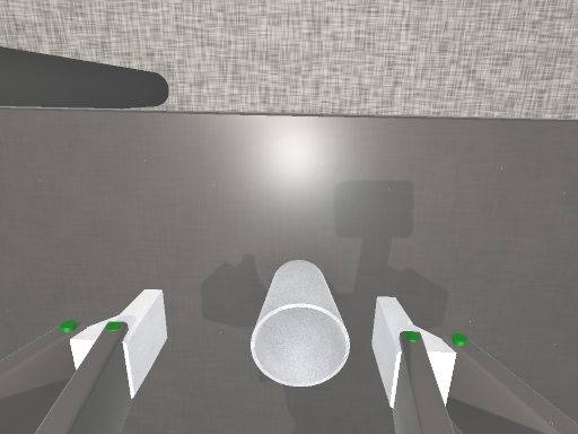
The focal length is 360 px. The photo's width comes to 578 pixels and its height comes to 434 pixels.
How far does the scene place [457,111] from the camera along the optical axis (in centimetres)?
101.1

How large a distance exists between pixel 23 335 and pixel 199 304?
20.6cm

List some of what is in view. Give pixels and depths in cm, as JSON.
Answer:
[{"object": "cup", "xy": [299, 331], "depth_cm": 35.4}]

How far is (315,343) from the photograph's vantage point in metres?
0.335

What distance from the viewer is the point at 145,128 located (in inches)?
13.26

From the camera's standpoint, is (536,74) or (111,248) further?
(536,74)

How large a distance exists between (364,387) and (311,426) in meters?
0.086

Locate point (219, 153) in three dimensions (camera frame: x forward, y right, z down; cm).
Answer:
(34.3, -6.5, -6.0)

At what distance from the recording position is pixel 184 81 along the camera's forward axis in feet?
3.273

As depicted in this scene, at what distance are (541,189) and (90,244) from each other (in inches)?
17.68

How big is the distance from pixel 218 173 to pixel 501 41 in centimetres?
96.5

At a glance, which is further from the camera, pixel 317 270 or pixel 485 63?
pixel 485 63

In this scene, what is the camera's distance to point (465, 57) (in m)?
0.968

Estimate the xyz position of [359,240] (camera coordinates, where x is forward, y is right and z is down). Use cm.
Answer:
(36.9, 7.1, 2.3)

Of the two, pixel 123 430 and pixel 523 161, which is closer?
pixel 523 161

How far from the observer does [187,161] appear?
0.346 metres

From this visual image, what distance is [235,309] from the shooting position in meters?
0.396

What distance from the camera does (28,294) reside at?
394 mm
